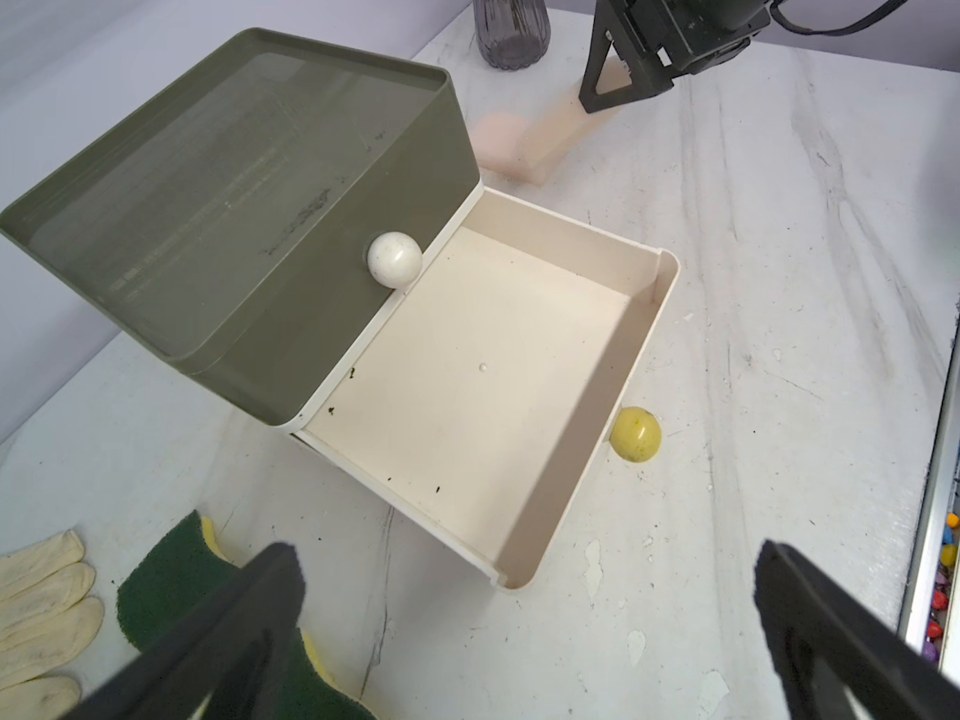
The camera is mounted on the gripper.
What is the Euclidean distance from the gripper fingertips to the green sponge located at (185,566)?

roughly 37.8 cm

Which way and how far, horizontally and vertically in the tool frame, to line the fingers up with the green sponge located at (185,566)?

25.4 cm to the left and 22.8 cm down

